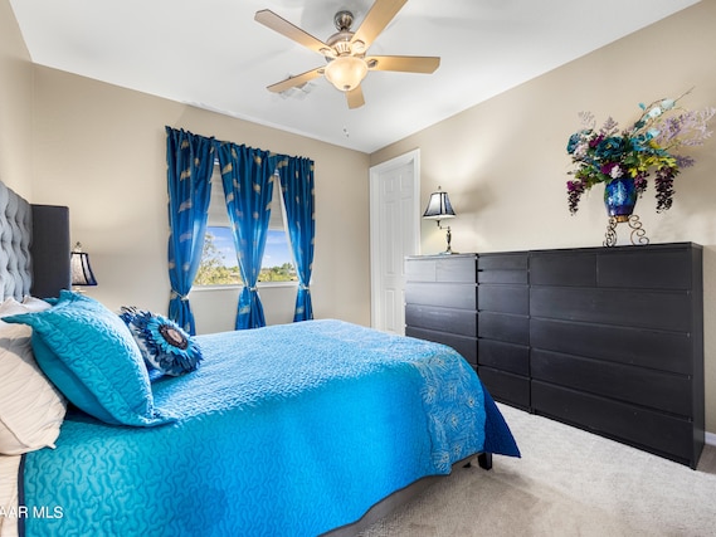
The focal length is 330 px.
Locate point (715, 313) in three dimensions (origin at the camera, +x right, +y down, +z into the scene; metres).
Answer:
(2.22, 0.28, 2.17)

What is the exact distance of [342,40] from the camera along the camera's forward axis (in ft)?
6.49

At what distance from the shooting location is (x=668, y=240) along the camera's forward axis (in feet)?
7.59

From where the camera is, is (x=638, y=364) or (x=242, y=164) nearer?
(x=638, y=364)

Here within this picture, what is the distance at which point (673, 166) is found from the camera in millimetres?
2119

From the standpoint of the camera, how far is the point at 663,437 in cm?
201

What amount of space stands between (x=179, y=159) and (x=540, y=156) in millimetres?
3324

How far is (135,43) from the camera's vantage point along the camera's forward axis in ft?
7.56

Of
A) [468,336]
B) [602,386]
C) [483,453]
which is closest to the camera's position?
[483,453]

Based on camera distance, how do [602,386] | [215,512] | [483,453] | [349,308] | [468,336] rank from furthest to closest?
[349,308], [468,336], [602,386], [483,453], [215,512]

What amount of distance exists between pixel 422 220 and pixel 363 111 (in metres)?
1.41

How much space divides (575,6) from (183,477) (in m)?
3.20

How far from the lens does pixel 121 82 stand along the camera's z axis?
110 inches

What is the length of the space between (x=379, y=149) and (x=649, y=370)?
367 cm

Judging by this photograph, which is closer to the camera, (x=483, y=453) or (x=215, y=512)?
(x=215, y=512)

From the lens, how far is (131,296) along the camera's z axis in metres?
2.88

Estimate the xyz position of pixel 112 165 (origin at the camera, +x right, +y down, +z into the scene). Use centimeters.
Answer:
(-219, -92, 280)

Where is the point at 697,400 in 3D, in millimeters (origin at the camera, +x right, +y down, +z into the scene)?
(1923, 751, 1976)

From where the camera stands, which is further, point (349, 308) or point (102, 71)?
point (349, 308)

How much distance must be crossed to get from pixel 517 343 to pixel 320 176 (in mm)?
2912

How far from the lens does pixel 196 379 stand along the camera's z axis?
1.37m

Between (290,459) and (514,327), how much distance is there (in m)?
2.16

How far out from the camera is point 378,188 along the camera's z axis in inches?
183
